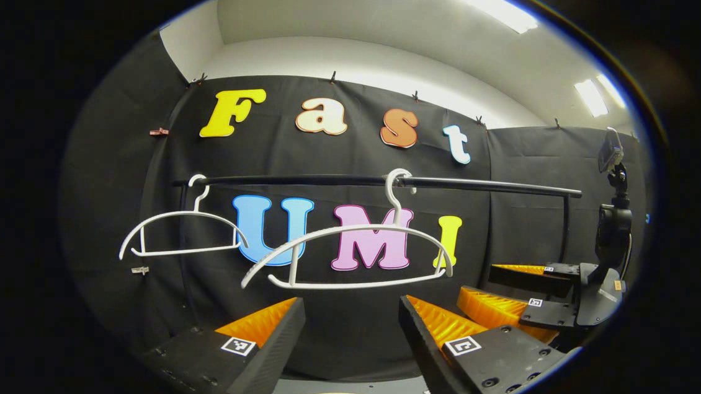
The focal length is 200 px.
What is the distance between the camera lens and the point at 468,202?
923 millimetres

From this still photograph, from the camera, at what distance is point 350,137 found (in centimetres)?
87.8

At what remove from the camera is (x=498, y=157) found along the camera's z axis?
3.390 ft

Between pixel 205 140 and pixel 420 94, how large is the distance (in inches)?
50.75

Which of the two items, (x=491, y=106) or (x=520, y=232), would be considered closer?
(x=520, y=232)

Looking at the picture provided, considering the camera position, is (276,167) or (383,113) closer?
(276,167)

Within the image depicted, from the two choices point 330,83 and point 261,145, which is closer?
point 261,145

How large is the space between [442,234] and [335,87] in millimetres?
1016

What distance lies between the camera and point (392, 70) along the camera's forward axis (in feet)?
3.671

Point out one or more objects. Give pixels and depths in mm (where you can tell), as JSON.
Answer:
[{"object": "black rail", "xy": [482, 184], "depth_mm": 262}, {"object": "stand", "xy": [613, 222]}]

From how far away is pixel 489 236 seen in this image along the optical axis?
93.6 cm

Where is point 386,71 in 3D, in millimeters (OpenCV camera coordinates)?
(247, -989, 1098)

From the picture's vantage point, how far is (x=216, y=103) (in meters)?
0.756

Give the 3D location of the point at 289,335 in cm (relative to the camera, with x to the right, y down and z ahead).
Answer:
(-3.9, 9.9, 9.3)

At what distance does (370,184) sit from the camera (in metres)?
0.295

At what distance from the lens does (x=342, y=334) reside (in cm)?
67.7

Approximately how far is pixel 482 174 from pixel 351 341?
4.125 feet

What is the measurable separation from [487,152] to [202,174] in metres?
1.605
